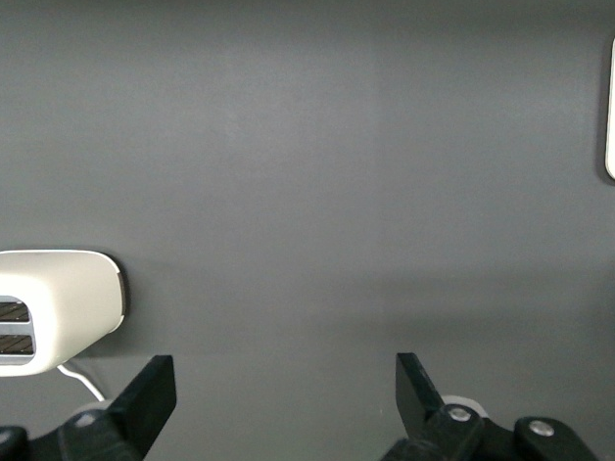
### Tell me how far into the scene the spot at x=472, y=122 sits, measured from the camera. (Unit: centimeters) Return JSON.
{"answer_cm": 53.7}

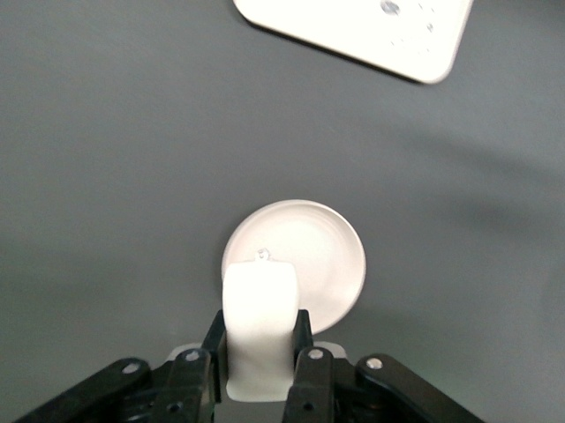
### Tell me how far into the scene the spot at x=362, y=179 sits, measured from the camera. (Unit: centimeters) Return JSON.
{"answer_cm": 48.9}

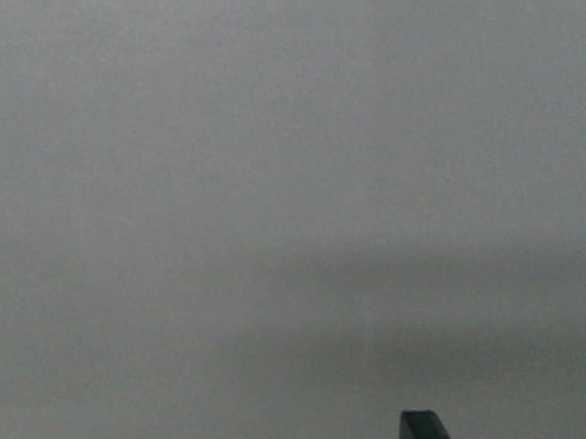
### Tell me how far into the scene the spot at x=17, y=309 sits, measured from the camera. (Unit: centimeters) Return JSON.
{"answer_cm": 56.5}

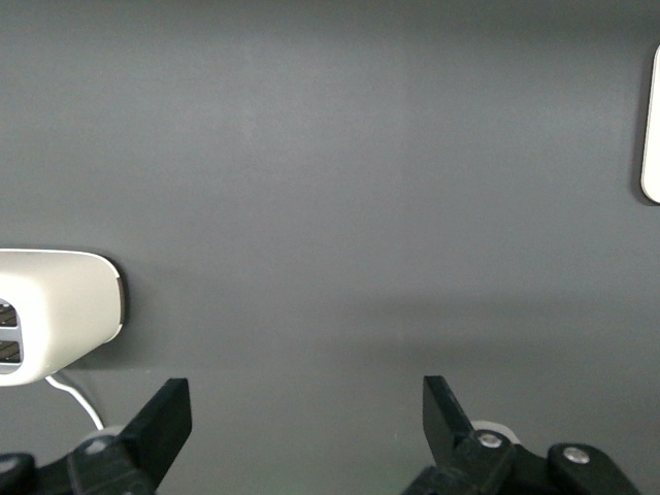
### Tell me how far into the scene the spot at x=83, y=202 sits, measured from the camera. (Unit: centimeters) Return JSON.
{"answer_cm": 56.5}

